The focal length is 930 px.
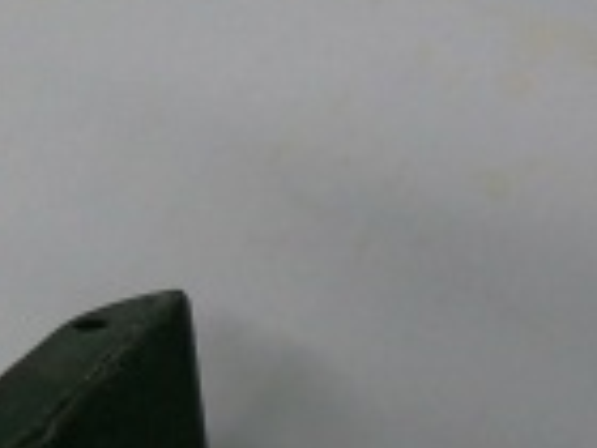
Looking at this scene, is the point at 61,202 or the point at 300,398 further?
the point at 61,202

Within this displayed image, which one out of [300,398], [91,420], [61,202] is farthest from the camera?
[61,202]

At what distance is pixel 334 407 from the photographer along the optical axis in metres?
0.108

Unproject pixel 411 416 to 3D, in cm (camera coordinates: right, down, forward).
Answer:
(1.3, 2.2, 10.5)

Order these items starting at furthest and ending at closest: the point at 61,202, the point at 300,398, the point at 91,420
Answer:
the point at 61,202 → the point at 300,398 → the point at 91,420

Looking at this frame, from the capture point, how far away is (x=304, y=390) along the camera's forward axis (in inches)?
4.32

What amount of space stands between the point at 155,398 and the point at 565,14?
83 mm

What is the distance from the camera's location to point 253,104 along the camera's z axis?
0.133m

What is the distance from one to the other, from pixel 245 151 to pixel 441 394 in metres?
0.044

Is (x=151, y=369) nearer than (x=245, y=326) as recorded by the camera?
Yes

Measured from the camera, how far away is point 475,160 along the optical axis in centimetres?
12.2

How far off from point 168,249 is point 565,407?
0.053 m

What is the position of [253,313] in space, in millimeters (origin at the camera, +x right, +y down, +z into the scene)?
(-5, 11, 116)

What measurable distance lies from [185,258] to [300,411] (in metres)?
0.026

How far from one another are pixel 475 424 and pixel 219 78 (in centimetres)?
6.2

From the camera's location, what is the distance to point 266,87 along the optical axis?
134 millimetres

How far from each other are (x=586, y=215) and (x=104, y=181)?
0.063 meters

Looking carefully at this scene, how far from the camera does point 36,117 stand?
138 mm

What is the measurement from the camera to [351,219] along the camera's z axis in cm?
12.1

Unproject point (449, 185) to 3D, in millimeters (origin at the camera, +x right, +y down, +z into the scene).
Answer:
(20, -5, 121)

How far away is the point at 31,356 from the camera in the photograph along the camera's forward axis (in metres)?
0.082

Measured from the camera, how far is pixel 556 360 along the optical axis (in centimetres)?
10.5
